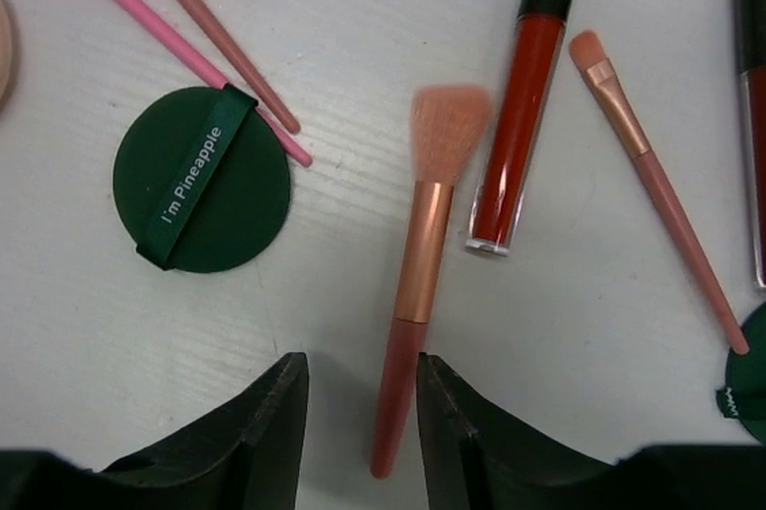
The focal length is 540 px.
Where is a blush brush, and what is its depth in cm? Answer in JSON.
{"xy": [419, 246], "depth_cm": 15.2}
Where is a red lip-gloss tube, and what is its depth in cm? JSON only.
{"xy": [521, 119], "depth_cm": 14.7}
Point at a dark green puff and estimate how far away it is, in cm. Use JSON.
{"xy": [203, 177], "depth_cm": 14.7}
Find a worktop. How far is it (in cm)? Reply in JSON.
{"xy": [53, 336], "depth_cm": 16.2}
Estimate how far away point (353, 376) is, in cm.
16.3
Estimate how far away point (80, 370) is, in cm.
16.3
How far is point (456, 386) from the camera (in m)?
0.115
